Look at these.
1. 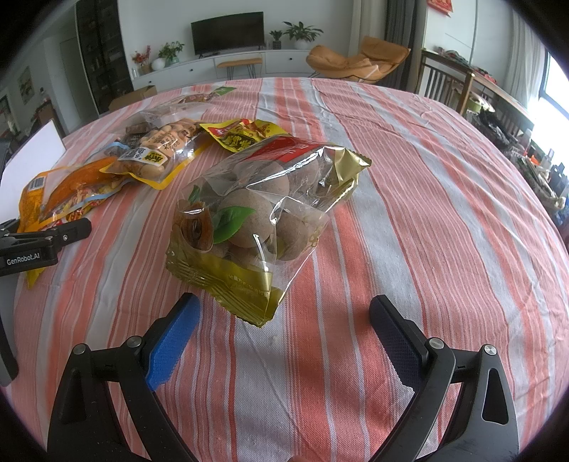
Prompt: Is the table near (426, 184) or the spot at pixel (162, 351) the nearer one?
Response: spot at pixel (162, 351)

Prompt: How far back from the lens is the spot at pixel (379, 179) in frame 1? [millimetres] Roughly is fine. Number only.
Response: 161

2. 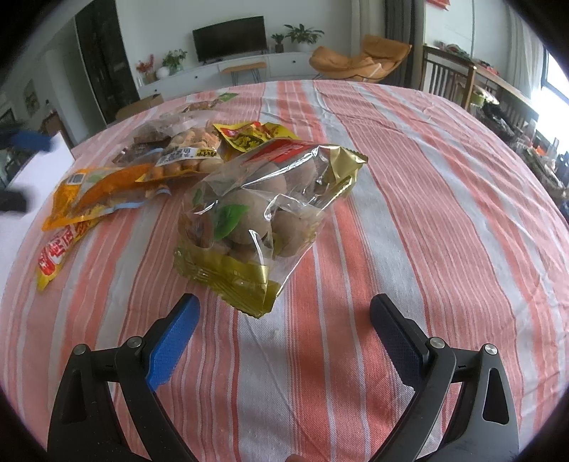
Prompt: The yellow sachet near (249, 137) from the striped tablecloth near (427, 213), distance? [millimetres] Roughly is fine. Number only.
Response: 167

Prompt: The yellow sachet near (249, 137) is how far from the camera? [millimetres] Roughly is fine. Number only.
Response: 192

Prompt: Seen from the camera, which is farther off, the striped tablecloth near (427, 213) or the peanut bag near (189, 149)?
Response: peanut bag

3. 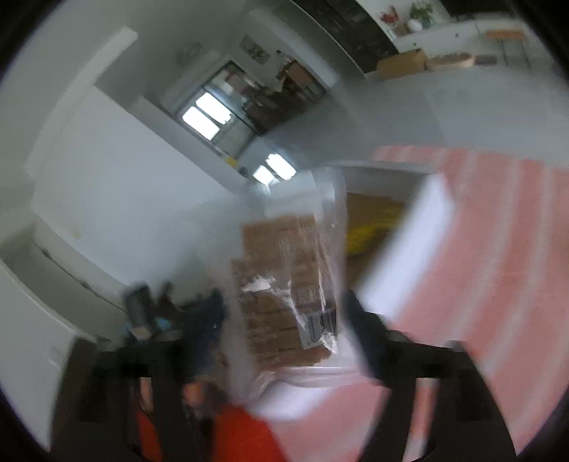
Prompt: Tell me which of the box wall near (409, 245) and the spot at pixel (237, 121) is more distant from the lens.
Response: spot at pixel (237, 121)

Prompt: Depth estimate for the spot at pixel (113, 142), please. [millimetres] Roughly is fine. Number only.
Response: 1419

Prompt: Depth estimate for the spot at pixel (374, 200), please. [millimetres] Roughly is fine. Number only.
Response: 473

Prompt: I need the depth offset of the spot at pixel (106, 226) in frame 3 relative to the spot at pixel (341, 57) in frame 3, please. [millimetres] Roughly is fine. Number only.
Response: -1370

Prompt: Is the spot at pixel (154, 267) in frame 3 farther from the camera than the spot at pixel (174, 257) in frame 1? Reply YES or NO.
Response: YES.

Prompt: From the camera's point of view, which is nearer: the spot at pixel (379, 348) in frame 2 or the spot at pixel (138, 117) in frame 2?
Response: spot at pixel (379, 348) in frame 2

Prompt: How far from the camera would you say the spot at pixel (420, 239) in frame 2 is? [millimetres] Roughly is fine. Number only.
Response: 121

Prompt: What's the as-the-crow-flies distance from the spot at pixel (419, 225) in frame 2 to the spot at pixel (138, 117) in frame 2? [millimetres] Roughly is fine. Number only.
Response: 585

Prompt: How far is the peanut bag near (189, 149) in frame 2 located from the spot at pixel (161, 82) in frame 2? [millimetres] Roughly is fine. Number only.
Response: 2834

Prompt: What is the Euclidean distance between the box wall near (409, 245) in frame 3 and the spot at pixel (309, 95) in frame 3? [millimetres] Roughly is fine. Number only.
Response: 4057

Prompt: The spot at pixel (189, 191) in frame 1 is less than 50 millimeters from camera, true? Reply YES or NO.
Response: NO.

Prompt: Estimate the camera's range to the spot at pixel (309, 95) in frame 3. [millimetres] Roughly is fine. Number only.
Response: 3403

